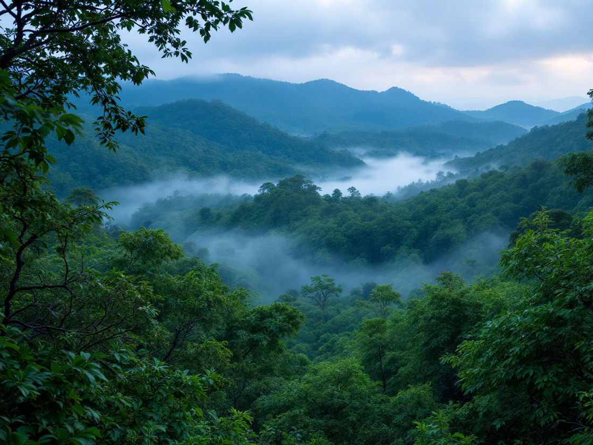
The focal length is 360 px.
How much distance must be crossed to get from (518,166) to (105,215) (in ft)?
219

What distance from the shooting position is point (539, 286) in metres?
5.41

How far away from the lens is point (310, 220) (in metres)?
65.3

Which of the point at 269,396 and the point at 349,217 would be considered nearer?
the point at 269,396

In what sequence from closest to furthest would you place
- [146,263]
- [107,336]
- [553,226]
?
1. [107,336]
2. [146,263]
3. [553,226]

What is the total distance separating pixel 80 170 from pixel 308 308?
65575 millimetres

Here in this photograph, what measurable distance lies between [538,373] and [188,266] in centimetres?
1682

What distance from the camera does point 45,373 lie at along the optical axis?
2022 millimetres

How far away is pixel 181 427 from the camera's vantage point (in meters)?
3.18

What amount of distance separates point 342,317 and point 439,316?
2423 centimetres

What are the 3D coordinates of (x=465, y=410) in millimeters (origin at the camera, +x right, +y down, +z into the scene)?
(2850, 3167, 5959)

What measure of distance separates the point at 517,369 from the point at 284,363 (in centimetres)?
1429

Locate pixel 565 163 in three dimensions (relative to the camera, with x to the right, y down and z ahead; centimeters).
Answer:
(1089, -236, 1421)

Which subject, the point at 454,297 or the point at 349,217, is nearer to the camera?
the point at 454,297

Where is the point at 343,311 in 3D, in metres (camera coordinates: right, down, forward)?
(4.88, 9.12, 36.78)

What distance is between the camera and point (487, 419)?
225 inches

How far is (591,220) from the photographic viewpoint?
13.0 feet

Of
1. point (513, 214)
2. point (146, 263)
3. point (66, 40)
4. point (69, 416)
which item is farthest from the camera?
point (513, 214)

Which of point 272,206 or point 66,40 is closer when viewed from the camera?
point 66,40

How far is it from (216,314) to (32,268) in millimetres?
5374

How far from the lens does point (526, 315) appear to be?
4.95 metres

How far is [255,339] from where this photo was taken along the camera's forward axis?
501 inches

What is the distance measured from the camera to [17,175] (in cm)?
349
